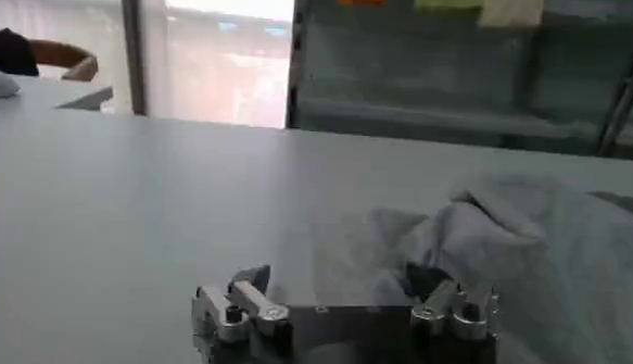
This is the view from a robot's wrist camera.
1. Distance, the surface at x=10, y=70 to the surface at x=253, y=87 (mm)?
914 mm
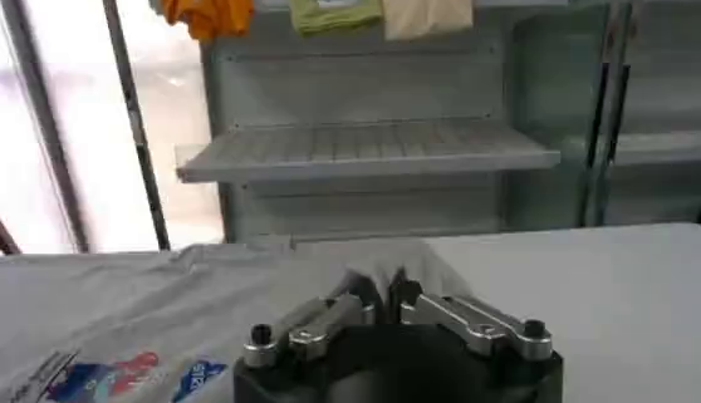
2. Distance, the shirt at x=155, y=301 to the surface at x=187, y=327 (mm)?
55 mm
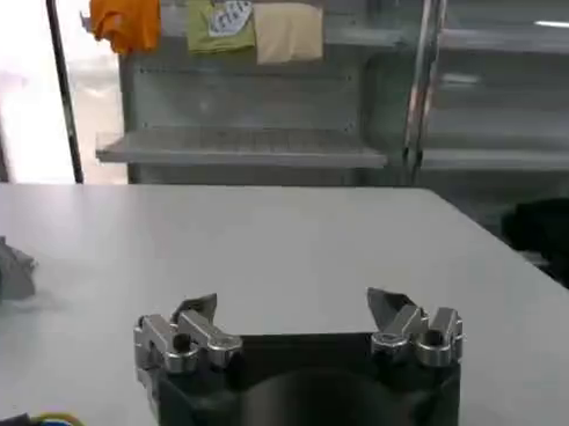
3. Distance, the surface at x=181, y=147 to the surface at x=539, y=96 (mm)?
1440 mm
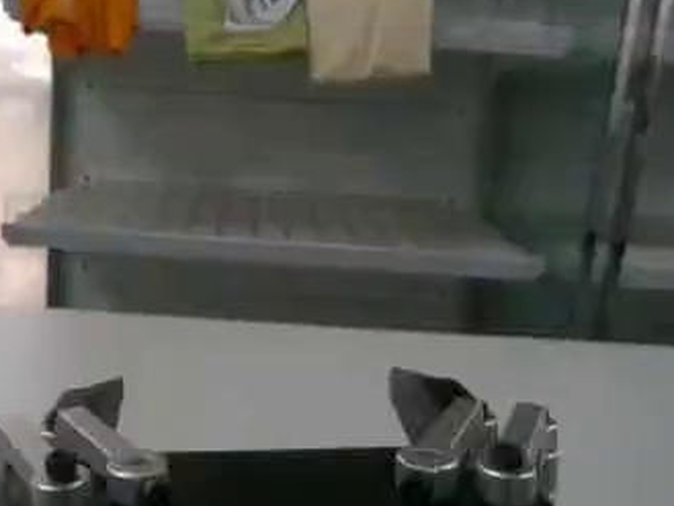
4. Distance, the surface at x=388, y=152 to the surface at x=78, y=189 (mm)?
661 mm
